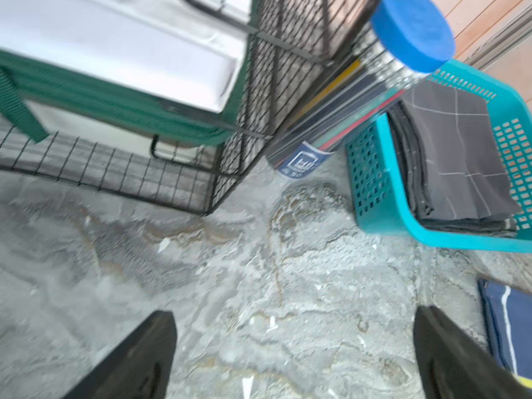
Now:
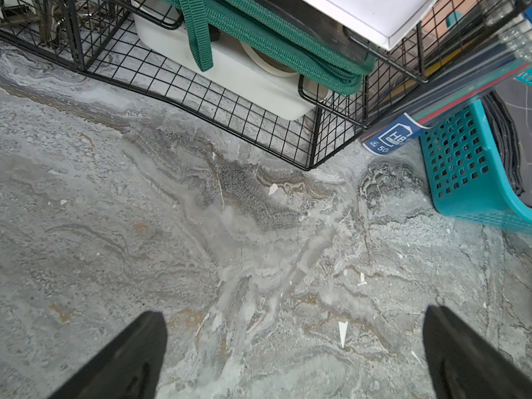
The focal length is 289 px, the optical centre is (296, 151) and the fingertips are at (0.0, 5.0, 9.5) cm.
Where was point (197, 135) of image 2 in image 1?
[65, 201]
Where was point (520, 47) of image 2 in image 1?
[388, 77]
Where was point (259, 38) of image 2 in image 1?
[91, 104]
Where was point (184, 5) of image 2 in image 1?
out of view
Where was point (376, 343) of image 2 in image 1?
[287, 392]
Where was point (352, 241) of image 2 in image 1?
[261, 283]
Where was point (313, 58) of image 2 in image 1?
[159, 117]
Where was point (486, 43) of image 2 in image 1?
[357, 73]
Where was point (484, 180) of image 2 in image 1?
[390, 202]
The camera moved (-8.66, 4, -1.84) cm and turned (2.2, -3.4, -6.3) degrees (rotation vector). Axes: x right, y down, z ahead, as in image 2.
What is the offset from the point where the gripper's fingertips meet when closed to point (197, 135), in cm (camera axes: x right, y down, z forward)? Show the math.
Match in image 1: (65, 201)
Lens distortion: small
Corrected for the turn = (65, 201) rotated by (-2.2, 3.4, 6.3) degrees = (86, 186)
Parallax in x = 86 - 197 = -111 px
Pixels from centre = 86 - 296 = -210 px
Depth = (focal length · move right - pixels from centre · move ahead) / parallax = (289 · (-8.66) - (-210) · (-1.84)) / (-111) = (-2502.74 - 386.4) / (-111) = -2889.14 / (-111) = 26.0 cm
Right of the camera = (x - centre x) · depth / focal length = (197 - 296) · 26.0 / 289 = -8.9 cm
Down from the camera = (y - centre y) · depth / focal length = (135 - 151) · 26.0 / 289 = -1.4 cm
Offset = (right, down, depth) - fingertips = (-8.9, -1.4, 26.0) - (0.0, 5.0, 9.5) = (-8.9, -6.4, 16.5) cm
Between the fingers? no
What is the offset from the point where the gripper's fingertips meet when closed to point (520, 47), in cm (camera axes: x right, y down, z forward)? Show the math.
Match in image 1: (388, 77)
Lens distortion: small
Corrected for the turn = (388, 77) rotated by (-2.2, 3.4, 6.3) degrees = (414, 99)
Parallax in x = 414 - 520 = -106 px
Pixels from centre = 414 - 296 = 118 px
Depth = (focal length · move right - pixels from centre · move ahead) / parallax = (289 · (-8.66) - 118 · (-1.84)) / (-106) = (-2502.74 - (-217.12)) / (-106) = -2285.62 / (-106) = 21.6 cm
Right of the camera ≈ 16.9 cm
Down from the camera ≈ -7.3 cm
Offset = (right, down, depth) - fingertips = (16.9, -7.3, 21.6) - (0.0, 5.0, 9.5) = (16.9, -12.3, 12.1) cm
Between the fingers? no
